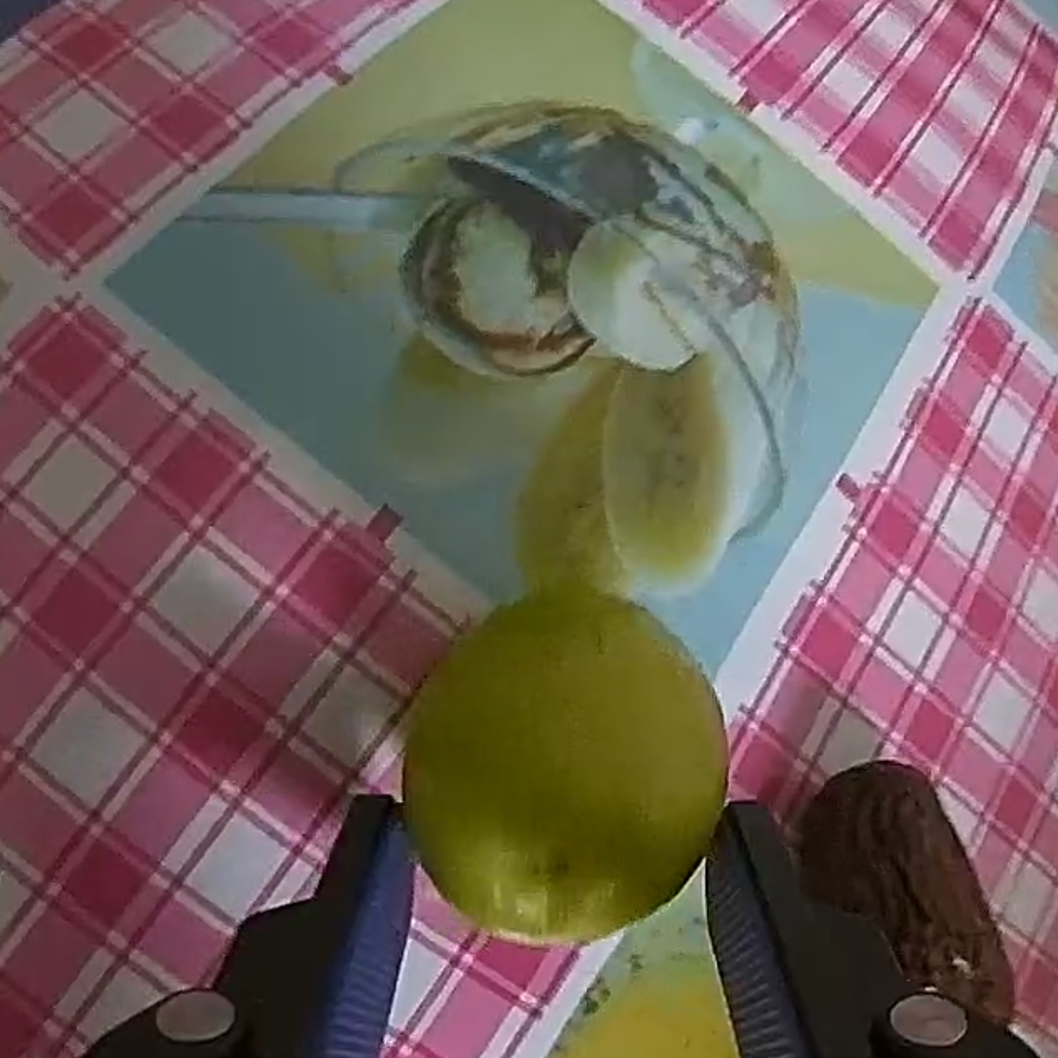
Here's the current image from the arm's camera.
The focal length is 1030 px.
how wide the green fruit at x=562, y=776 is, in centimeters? 3.8 cm
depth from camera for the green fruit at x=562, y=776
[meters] 0.104 m
